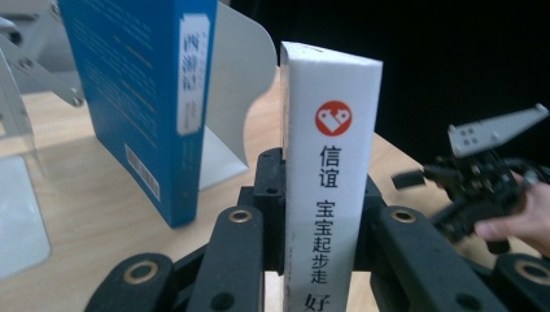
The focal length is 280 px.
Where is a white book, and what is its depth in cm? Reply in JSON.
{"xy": [331, 79], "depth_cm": 6.0}
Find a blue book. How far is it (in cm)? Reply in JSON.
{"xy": [142, 40], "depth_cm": 18.2}
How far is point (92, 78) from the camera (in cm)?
27.1
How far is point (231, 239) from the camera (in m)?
0.066
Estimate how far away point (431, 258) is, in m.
0.060
